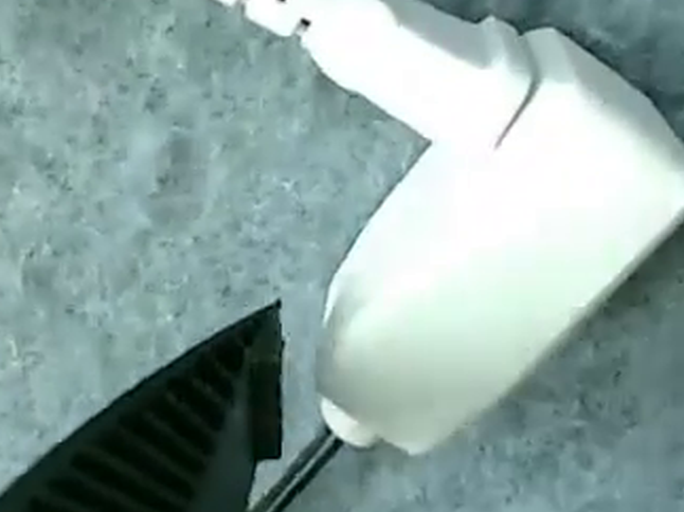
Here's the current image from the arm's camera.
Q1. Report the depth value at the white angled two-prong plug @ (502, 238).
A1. ~10.9 centimetres

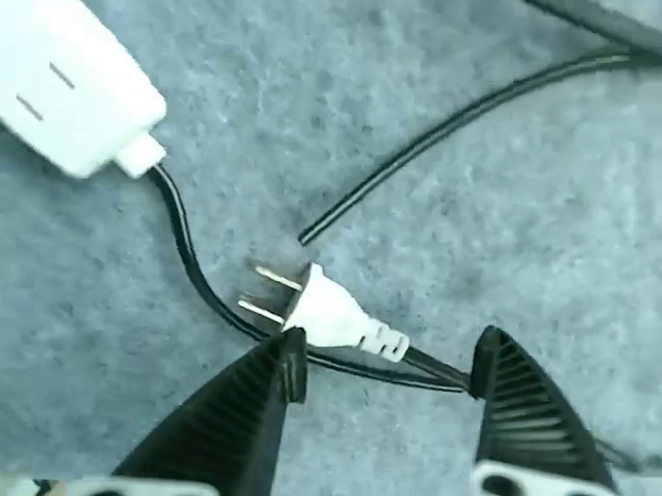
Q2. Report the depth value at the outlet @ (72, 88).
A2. ~10.4 centimetres

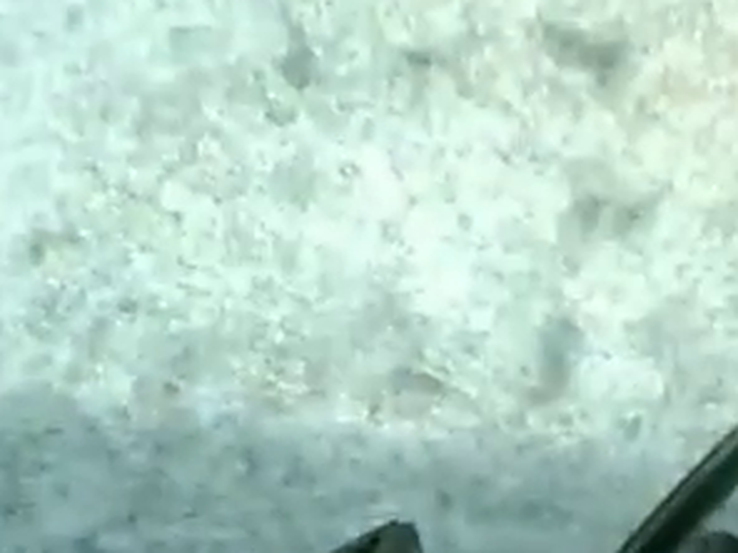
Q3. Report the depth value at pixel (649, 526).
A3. ~13.8 centimetres

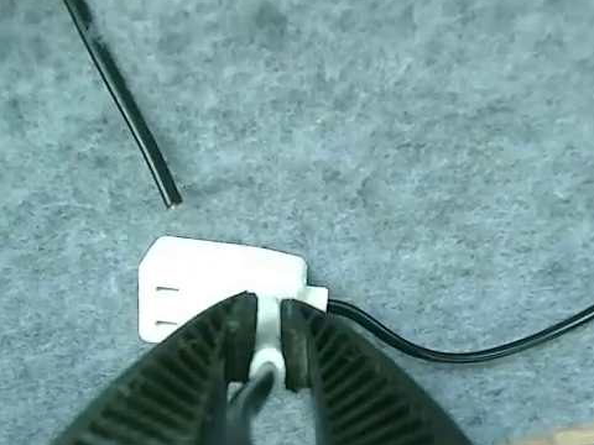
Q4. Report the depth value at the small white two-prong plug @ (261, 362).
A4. ~11.8 centimetres

